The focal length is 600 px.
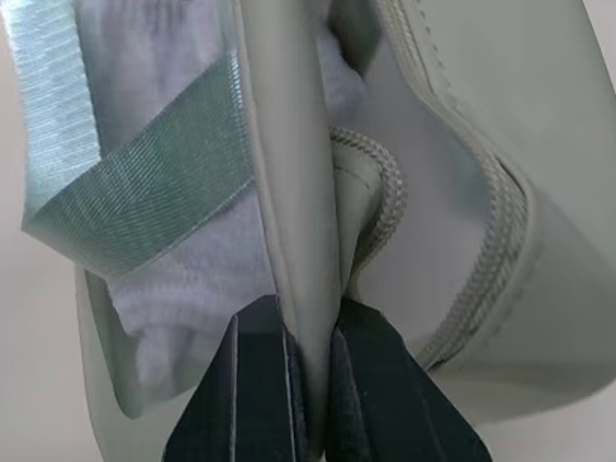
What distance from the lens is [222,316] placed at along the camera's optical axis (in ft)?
0.408

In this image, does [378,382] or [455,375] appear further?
[455,375]

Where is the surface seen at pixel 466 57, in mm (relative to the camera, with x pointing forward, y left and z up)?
(102, -25, 28)

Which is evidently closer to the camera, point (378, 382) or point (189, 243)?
point (378, 382)

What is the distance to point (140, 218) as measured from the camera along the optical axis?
4.60 inches

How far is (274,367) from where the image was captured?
0.231 ft

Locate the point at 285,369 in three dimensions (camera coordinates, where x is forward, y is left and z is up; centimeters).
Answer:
(7.0, 0.3, -1.7)

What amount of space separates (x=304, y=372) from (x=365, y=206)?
2.6 centimetres

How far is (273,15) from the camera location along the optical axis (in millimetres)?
85

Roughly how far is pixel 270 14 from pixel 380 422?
5.6 cm

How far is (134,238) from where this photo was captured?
0.120 meters

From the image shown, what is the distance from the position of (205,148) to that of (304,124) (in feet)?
0.091

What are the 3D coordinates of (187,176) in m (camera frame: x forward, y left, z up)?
(0.110, 0.023, 0.010)

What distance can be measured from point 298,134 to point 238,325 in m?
0.027

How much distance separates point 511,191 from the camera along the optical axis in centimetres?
8.5

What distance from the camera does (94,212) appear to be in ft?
0.382

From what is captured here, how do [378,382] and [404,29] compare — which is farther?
[404,29]

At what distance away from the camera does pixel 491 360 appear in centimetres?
9.3

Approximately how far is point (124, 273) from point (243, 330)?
0.059 m

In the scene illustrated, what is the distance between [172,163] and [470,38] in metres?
0.055

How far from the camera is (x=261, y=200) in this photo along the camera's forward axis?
8.0cm
